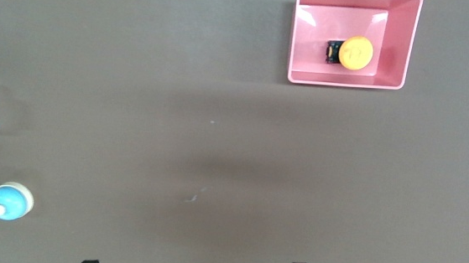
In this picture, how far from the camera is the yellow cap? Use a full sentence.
The yellow cap has a depth from the camera of 0.379 m.
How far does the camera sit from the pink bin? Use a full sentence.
The distance between the lens and the pink bin is 0.445 m.
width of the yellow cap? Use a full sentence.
To grasp the yellow cap, the gripper must open about 0.040 m.
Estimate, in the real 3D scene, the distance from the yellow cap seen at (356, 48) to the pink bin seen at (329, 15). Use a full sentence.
As the crow flies, the yellow cap seen at (356, 48) to the pink bin seen at (329, 15) is 0.095 m.
